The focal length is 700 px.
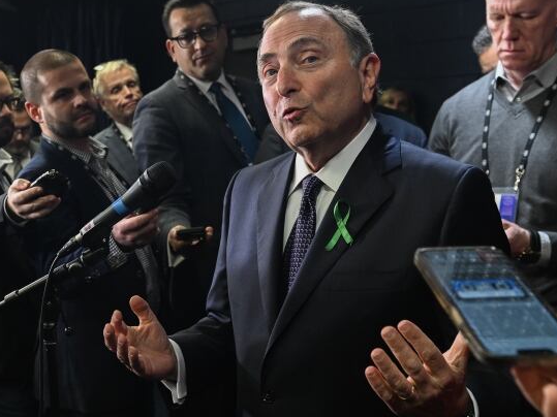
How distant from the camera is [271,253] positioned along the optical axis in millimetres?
1352

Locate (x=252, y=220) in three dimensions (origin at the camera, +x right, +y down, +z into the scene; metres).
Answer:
(-0.05, 0.02, 1.45)

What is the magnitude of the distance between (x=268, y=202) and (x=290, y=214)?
0.05 metres

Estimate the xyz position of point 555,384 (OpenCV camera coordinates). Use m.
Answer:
(0.28, 0.18, 0.69)

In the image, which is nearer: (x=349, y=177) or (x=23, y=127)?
(x=349, y=177)

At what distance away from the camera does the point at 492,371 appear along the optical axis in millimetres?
1236

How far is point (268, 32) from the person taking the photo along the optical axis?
1468mm

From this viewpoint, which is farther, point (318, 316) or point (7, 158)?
point (7, 158)

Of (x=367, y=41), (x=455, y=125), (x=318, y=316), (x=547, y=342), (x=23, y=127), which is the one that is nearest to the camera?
(x=547, y=342)

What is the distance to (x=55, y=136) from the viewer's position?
2.33 m

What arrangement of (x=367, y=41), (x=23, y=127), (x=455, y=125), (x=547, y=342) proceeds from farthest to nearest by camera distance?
(x=23, y=127), (x=455, y=125), (x=367, y=41), (x=547, y=342)

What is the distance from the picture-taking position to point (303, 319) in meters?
1.24

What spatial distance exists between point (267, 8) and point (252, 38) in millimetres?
241

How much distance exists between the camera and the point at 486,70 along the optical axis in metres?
3.46

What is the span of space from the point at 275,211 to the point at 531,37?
991mm

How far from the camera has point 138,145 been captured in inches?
99.6

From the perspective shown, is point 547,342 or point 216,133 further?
point 216,133

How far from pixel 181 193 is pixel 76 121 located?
43 cm

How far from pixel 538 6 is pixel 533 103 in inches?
10.5

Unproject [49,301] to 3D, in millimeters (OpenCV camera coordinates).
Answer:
(-526, 215, 1633)

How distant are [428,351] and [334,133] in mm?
586

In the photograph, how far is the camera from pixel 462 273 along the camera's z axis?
74 cm

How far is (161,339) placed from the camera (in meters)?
1.34
